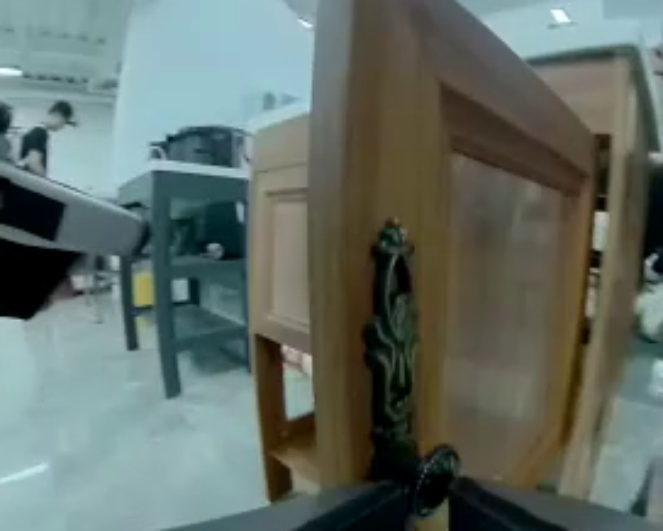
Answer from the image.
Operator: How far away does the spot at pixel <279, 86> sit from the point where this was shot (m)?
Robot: approx. 4.3 meters
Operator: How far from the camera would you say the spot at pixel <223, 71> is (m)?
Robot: approx. 3.7 meters
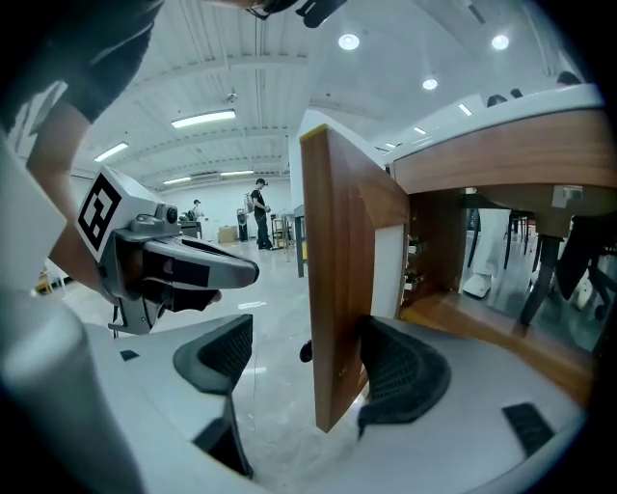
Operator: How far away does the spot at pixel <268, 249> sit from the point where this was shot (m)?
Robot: approx. 3.3 meters
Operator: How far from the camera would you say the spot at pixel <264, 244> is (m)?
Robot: approx. 3.3 meters
